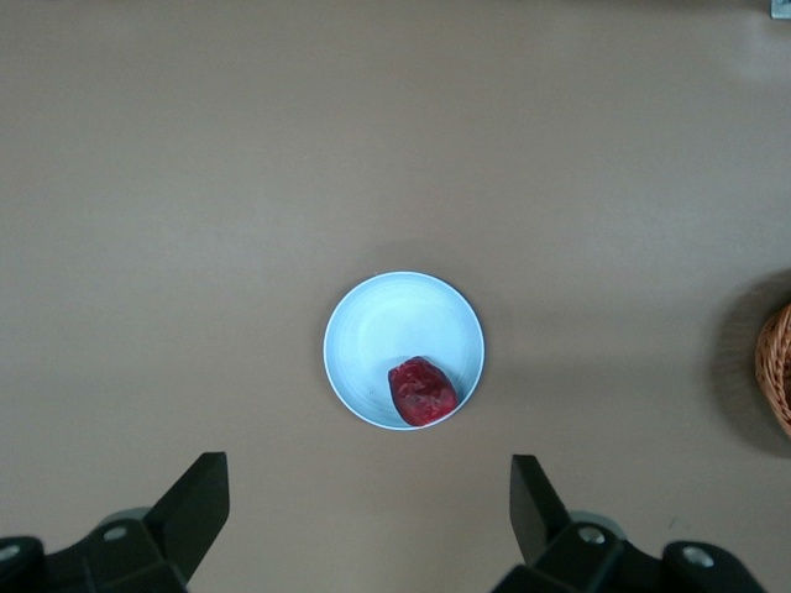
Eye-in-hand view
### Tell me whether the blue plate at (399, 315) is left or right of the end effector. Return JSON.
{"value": "right"}

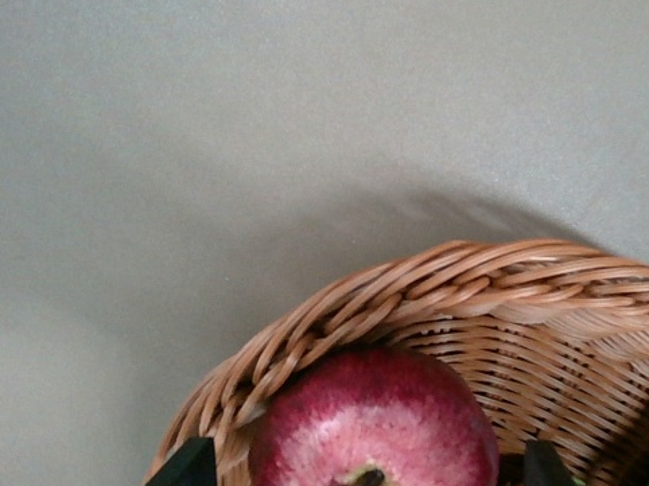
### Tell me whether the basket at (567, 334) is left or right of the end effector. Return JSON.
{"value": "right"}

